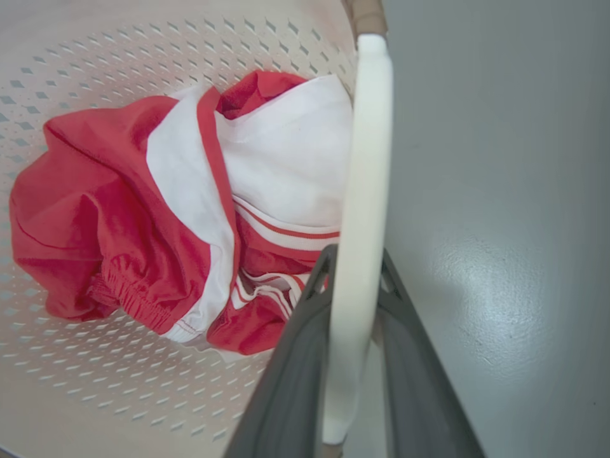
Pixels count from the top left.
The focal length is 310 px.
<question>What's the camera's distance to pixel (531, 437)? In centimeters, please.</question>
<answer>about 16.9 centimeters</answer>
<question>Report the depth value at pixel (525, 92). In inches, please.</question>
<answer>about 7.3 inches</answer>
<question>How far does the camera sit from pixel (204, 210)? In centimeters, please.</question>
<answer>about 18.2 centimeters</answer>
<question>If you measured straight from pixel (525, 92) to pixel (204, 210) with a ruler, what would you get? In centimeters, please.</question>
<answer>about 21.7 centimeters</answer>
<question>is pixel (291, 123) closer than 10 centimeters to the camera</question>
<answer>no</answer>
